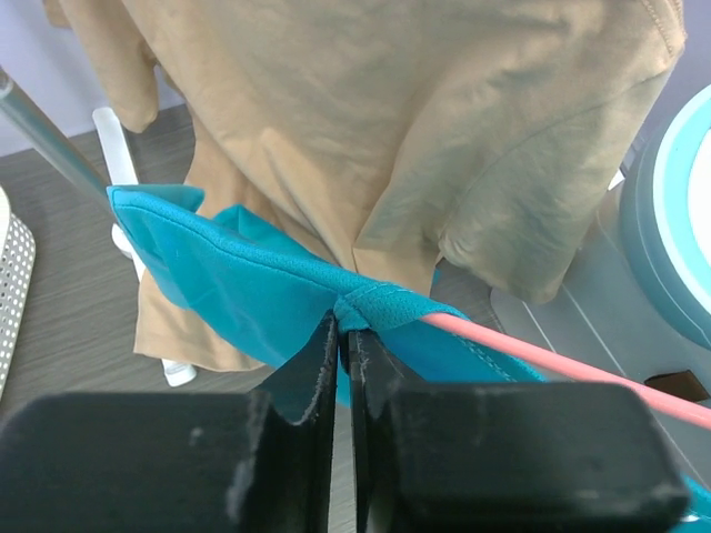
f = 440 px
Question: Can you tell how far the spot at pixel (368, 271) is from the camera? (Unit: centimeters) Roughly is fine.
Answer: 46

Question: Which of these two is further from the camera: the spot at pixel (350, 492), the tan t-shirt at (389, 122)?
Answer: spot at pixel (350, 492)

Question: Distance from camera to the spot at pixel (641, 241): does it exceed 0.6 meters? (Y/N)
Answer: N

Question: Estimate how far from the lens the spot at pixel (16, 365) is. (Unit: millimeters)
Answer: 472

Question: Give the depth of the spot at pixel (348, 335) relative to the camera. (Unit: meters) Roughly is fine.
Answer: 0.13

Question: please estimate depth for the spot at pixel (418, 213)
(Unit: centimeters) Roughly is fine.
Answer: 37

